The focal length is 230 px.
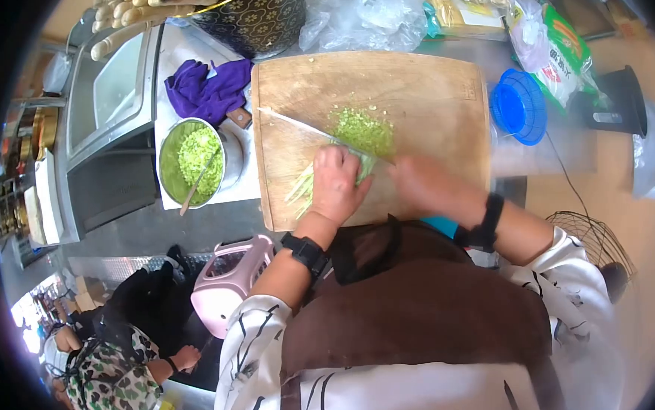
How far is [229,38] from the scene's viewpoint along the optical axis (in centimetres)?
27.0

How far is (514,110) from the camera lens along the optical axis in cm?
40.1

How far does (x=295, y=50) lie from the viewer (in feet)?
1.284

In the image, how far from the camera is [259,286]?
312 millimetres

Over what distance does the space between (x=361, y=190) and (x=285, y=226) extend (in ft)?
0.549

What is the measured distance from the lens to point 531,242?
202 millimetres

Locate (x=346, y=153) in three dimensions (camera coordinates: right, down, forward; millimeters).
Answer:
(29, -84, 367)

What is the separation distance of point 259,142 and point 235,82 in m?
0.135

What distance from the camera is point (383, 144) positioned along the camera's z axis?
0.400 m

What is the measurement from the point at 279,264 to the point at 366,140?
25.2 cm

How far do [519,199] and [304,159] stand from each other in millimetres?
1318

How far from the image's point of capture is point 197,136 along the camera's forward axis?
391mm

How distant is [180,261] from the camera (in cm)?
124.0

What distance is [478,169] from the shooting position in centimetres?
42.2

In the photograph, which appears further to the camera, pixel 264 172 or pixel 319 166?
pixel 264 172

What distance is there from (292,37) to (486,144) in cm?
46.4

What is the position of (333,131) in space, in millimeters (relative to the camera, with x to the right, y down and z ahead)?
(9, -131, 397)

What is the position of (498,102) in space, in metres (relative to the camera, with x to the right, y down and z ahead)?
(0.402, -0.247, 0.398)

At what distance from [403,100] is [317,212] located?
260 millimetres
